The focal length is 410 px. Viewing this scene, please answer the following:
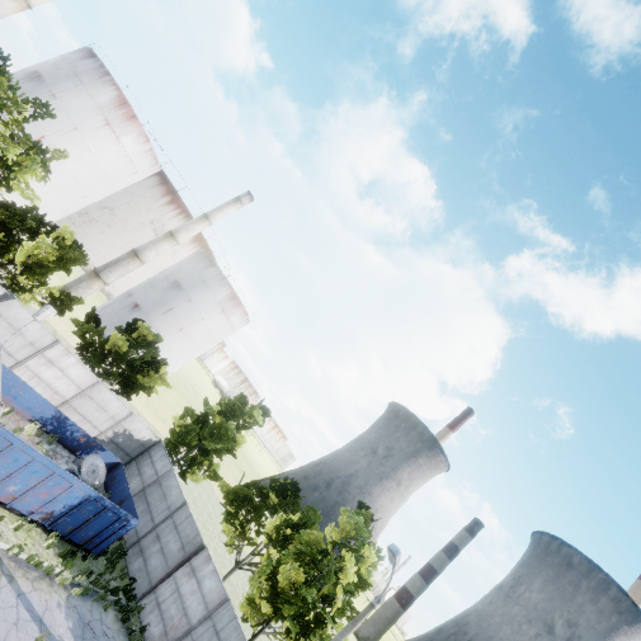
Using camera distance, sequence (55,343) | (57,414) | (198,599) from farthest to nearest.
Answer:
(55,343)
(57,414)
(198,599)

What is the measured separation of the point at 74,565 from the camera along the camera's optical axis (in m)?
16.7

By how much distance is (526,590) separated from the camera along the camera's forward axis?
73.5m

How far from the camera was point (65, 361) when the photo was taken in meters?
21.2

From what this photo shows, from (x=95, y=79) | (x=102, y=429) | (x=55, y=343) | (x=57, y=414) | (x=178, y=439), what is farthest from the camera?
(x=95, y=79)

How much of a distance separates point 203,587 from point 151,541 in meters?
4.26

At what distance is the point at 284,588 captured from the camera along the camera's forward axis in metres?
17.0

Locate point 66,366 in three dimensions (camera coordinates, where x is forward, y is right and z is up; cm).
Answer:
(2133, -1280, -239)

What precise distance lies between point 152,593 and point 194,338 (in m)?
41.2

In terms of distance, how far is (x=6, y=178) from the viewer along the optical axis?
1948cm

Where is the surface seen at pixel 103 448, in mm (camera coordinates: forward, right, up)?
(21011, -10958, -6567)

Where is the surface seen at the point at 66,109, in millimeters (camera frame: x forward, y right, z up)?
(41608, -24189, 20023)

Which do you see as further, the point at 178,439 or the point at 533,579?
the point at 533,579

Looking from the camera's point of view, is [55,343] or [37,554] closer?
[37,554]

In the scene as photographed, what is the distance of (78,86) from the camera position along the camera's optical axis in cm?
4199

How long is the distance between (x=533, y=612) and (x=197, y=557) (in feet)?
262

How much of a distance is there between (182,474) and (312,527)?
367 inches

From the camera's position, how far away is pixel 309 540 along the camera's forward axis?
63.5ft

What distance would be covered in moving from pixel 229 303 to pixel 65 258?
3670cm

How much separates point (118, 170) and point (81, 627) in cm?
4381

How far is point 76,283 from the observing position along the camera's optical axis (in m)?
48.1

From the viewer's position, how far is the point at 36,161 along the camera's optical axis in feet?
66.2

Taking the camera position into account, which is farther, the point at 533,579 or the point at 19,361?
the point at 533,579
